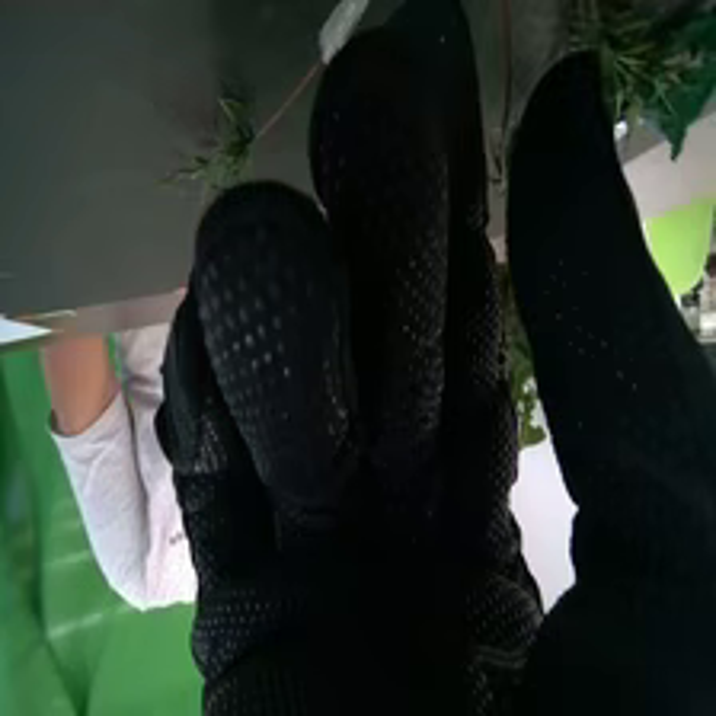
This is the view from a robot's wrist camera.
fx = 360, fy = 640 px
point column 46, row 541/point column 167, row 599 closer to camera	point column 167, row 599
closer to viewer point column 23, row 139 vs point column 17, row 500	point column 23, row 139
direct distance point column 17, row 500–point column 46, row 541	105 mm
